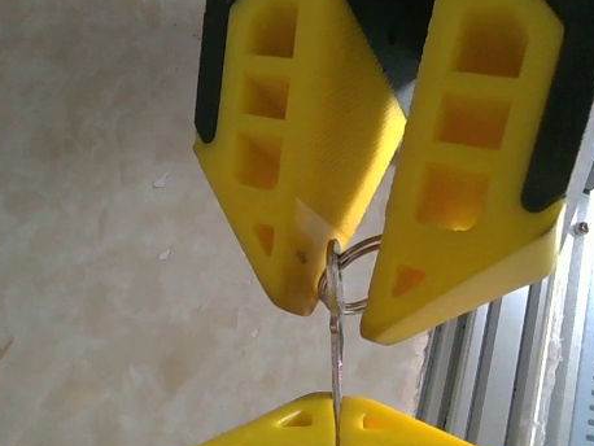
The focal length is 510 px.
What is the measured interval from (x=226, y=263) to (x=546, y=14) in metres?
0.303

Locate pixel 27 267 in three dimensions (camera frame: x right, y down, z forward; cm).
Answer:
(-17.4, 2.9, 34.1)

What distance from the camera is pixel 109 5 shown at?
1.301 feet

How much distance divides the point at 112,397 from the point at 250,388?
8.7 cm

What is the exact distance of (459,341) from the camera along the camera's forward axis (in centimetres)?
35.9

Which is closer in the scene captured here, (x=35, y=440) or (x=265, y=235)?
(x=265, y=235)

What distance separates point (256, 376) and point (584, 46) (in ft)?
1.004

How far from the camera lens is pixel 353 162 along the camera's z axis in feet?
0.359

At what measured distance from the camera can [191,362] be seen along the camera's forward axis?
0.336 meters

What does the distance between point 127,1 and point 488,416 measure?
405mm

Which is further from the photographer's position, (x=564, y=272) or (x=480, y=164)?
(x=564, y=272)

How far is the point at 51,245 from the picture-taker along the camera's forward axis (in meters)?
0.346

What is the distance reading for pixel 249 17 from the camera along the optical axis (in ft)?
0.316

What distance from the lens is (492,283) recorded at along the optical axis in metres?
0.081

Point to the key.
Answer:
(336, 363)

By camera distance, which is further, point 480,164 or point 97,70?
point 97,70

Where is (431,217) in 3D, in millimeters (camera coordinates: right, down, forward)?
(22, -1, 84)

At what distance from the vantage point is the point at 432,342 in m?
0.357
